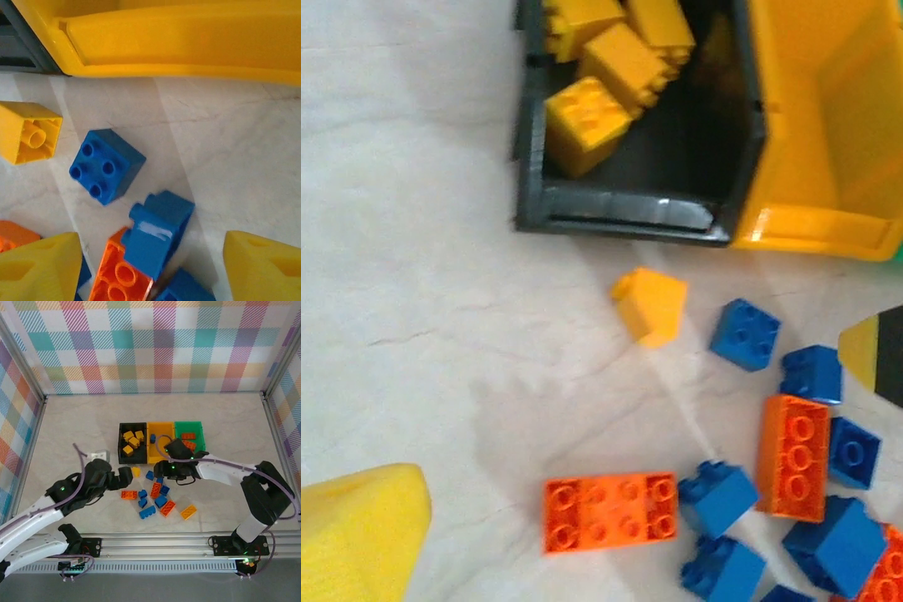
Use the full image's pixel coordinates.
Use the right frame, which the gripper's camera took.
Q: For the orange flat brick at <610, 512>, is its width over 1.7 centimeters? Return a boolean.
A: True
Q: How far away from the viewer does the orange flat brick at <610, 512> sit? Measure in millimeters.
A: 226 millimeters.
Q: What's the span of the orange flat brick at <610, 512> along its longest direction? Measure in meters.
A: 0.062 meters.
